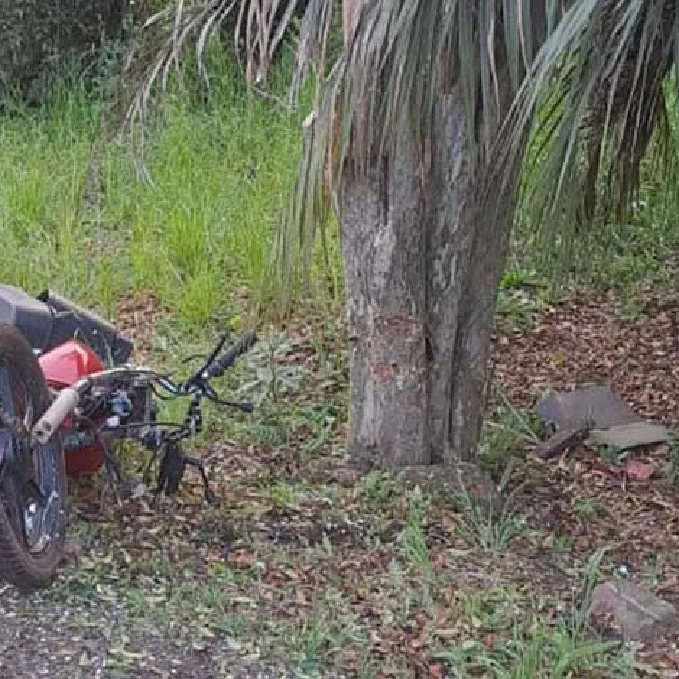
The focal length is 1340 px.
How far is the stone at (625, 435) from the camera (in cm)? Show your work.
Edges: (590, 442), (666, 427)
Physical size ≈ 21.0 cm
Size in pixels = √((666 − 590)² + (442 − 427)²) = 77 px
Distance = focal length × physical size ÷ size in pixels = 1340 × 21.0 ÷ 77 = 365.5 cm
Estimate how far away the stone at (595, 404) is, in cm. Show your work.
Edges: (537, 412), (633, 410)
Physical size ≈ 27.1 cm
Size in pixels = √((633 − 537)² + (412 − 410)²) = 96 px
Distance = focal length × physical size ÷ size in pixels = 1340 × 27.1 ÷ 96 = 378.3 cm
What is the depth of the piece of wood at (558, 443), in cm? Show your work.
Edges: (535, 457), (587, 424)
Physical size ≈ 16.5 cm
Size in pixels = √((587 − 535)² + (457 − 424)²) = 62 px
Distance = focal length × physical size ÷ size in pixels = 1340 × 16.5 ÷ 62 = 356.6 cm
